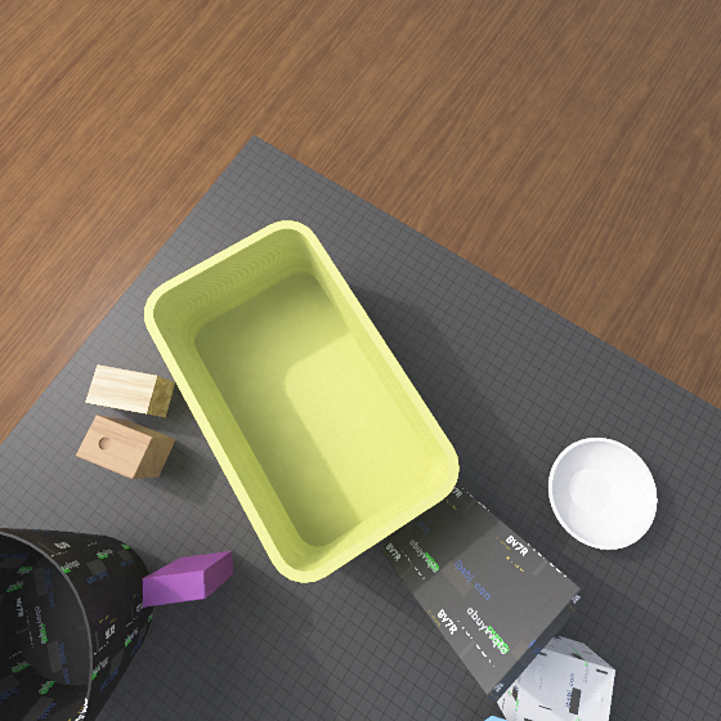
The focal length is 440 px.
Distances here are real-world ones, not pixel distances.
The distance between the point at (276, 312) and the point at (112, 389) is 0.181 m.
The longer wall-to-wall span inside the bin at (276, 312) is 0.267 m.
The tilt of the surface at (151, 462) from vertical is 0 deg.
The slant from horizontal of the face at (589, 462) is 31 deg.
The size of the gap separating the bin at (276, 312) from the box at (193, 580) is 0.059 m.
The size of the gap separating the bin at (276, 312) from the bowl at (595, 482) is 0.105 m.
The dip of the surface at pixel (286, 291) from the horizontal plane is 0 deg.
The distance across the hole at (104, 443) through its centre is 0.012 m.
